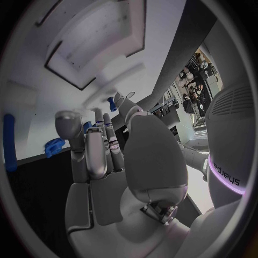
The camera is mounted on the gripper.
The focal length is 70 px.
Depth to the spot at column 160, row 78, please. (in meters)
about 0.175 m
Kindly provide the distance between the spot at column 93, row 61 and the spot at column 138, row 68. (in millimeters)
about 76 mm
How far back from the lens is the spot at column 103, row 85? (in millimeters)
about 95 mm
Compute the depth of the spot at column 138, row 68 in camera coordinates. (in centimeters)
about 9.6 cm
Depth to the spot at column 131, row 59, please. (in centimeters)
about 7.7 cm
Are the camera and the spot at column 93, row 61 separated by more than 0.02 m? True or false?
true
